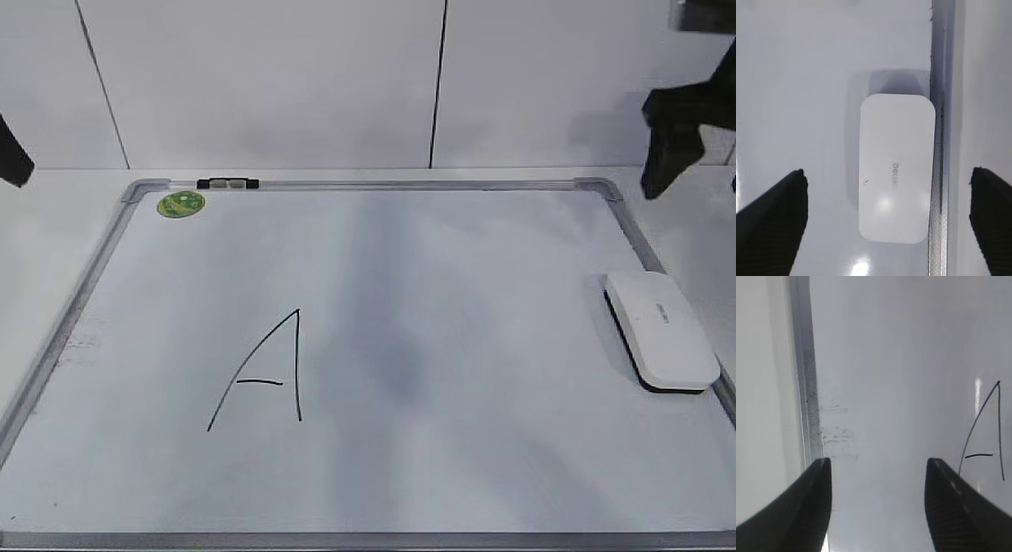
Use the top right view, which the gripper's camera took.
Q: Measured from the camera, is the spot at pixel (852, 215) farther than the spot at pixel (1001, 189)? (yes/no)
A: Yes.
Q: For this image, determine the depth of the spot at pixel (931, 237). Report lengths in cm.
A: 27.9
Q: How distant is the spot at pixel (869, 205) from the eraser near (894, 166) (cm)?
A: 4.3
